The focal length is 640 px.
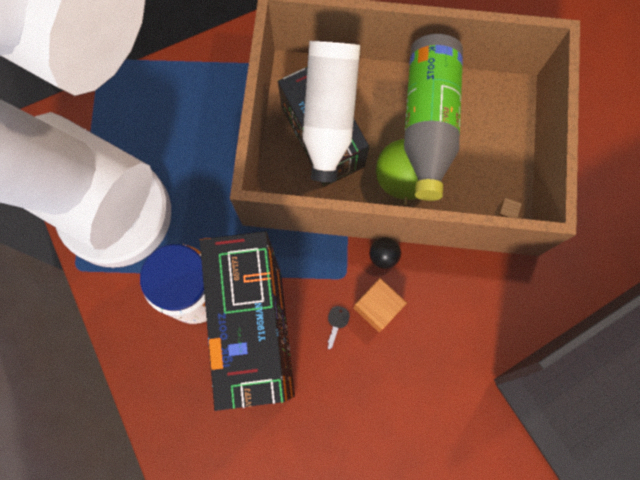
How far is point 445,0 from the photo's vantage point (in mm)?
889

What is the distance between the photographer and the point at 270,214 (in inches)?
29.43

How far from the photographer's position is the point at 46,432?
106.9 centimetres

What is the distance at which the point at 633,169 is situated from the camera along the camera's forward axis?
835 mm

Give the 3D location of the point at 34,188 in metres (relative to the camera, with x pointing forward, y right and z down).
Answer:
(0.544, -0.244, -0.044)

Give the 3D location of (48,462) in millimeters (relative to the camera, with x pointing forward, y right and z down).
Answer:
(1028, -439, 360)

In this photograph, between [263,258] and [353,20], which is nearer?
[263,258]

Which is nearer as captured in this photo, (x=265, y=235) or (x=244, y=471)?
(x=265, y=235)

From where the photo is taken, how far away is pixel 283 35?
2.720ft

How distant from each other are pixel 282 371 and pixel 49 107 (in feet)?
1.734

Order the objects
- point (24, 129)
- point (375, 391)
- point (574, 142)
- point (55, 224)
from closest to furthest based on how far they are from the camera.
1. point (24, 129)
2. point (55, 224)
3. point (574, 142)
4. point (375, 391)

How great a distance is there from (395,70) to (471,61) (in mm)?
101

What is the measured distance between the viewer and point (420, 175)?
2.315 feet

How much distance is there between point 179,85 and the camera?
860 millimetres

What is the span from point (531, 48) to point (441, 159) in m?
0.223

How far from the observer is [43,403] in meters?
1.108

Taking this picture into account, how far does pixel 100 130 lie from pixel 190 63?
15.1 centimetres
